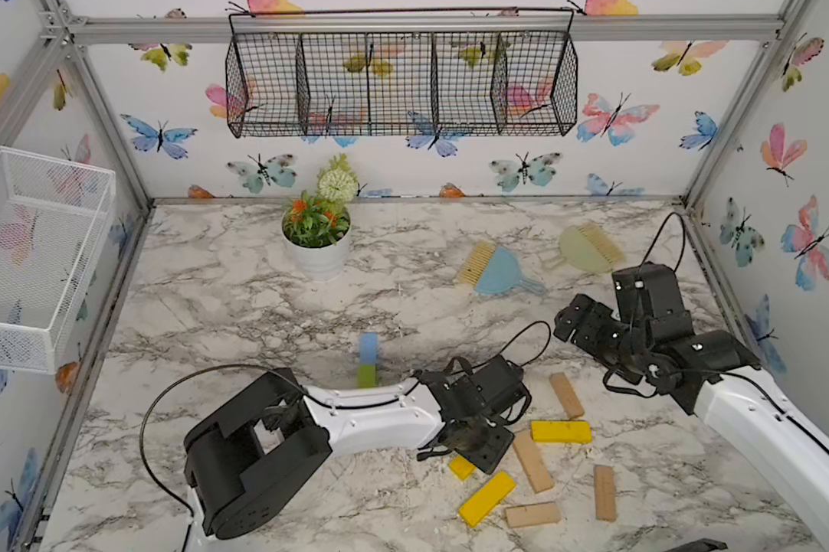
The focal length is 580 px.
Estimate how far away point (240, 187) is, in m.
1.249
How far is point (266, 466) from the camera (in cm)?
48.0
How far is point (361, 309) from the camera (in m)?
1.061
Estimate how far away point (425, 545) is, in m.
0.813
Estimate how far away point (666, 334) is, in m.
0.623
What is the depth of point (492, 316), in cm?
105.0
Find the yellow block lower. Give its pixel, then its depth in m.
(486, 498), 0.844 m
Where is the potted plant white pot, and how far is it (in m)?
(316, 227), 0.976 m
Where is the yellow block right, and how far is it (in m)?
(542, 429), 0.908 m
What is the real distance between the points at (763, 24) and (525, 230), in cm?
52.6
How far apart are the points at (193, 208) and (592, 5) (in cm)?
86.8
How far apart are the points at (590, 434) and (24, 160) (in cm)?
90.5
